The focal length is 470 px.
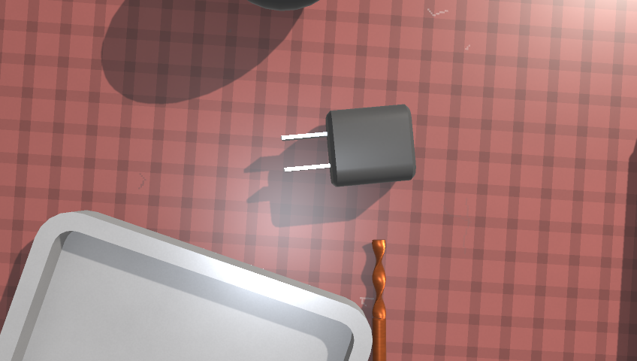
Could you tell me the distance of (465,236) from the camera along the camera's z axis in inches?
7.99

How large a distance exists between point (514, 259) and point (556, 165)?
0.147 feet

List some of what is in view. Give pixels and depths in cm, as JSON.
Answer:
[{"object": "charger", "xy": [366, 145], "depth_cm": 17.8}]

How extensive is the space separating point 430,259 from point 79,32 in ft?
0.587

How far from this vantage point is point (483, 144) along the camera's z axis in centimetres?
20.3

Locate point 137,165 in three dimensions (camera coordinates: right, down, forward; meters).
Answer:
(-0.077, -0.007, 0.200)

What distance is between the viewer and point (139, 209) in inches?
7.86

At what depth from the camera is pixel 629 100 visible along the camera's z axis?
0.673 feet

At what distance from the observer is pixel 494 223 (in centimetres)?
20.3

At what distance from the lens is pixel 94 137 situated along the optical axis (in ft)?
0.655

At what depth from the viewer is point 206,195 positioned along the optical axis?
0.200 m

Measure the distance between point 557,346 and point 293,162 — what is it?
0.139 m

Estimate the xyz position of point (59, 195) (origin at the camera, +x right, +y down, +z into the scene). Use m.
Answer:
(-0.110, 0.007, 0.199)

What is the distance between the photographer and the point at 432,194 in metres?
0.203

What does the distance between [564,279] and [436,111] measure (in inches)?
3.60
